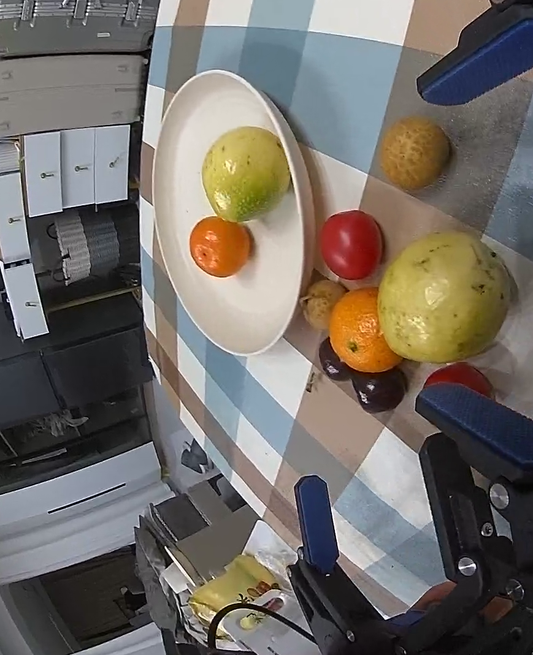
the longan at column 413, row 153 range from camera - 13 cm
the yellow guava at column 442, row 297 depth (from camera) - 12 cm
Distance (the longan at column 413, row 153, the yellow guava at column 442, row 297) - 6 cm
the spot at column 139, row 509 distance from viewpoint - 364 cm
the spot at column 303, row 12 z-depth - 17 cm
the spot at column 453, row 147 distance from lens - 14 cm
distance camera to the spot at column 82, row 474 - 325 cm
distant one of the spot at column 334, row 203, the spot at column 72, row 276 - the spot at column 72, row 276
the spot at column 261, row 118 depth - 23 cm
